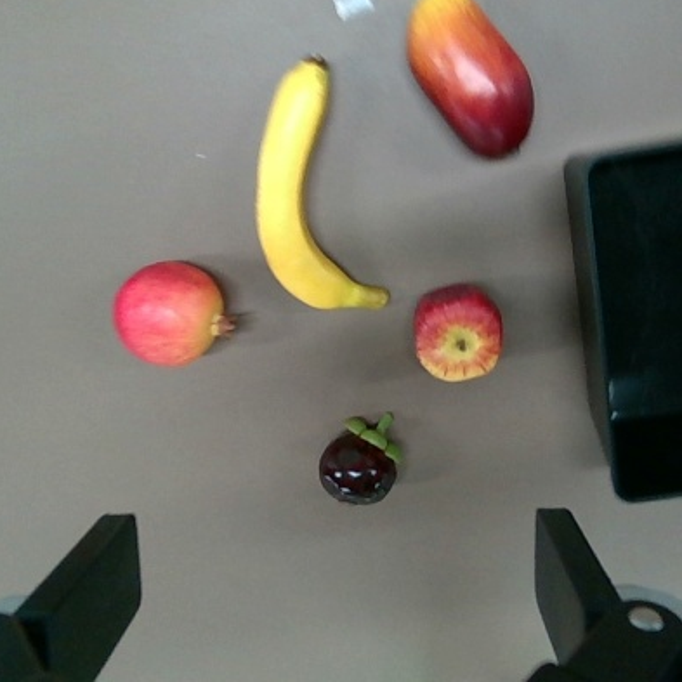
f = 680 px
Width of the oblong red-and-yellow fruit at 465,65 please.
6.1cm
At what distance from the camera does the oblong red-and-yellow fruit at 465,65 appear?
43.2cm
